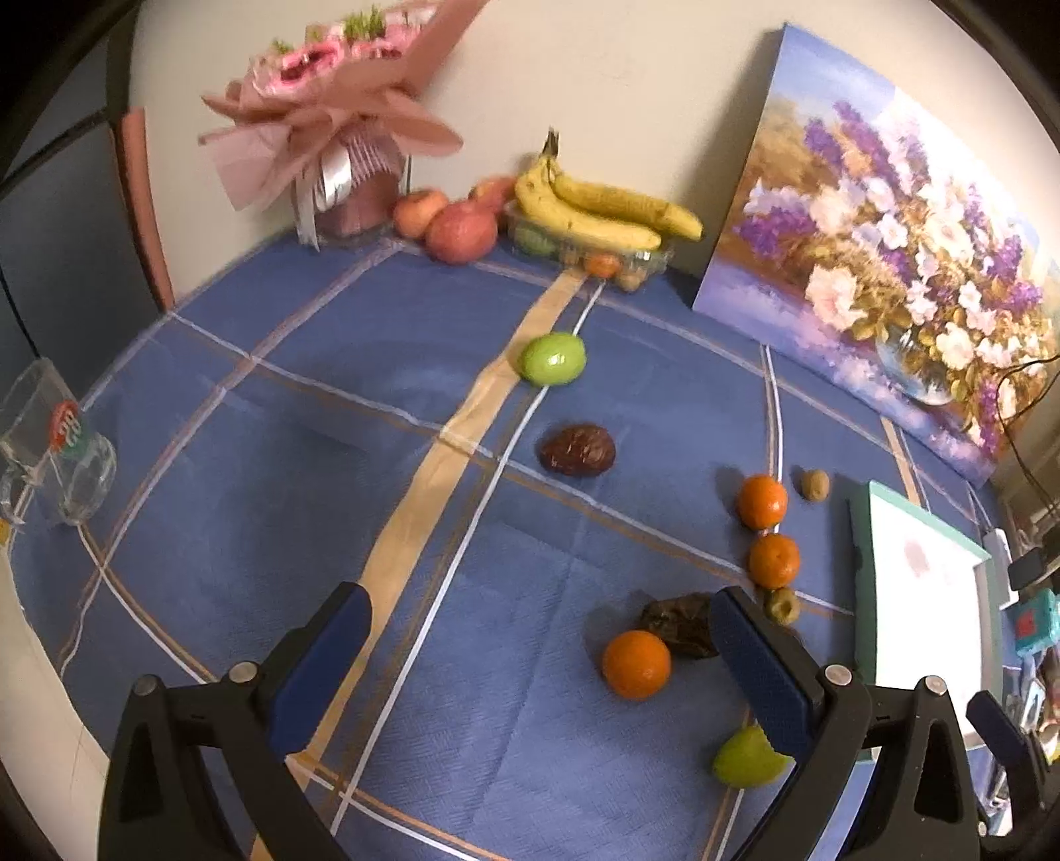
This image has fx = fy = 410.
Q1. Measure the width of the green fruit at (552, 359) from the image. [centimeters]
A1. 5.1 cm

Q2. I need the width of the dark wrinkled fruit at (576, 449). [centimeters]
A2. 3.3 cm

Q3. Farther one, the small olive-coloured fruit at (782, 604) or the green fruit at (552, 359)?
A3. the green fruit

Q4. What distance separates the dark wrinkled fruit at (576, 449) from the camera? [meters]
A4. 0.242 m

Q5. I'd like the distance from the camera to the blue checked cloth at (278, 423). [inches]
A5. 9.6 in

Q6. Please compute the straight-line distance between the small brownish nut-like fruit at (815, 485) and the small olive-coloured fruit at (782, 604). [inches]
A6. 4.5 in

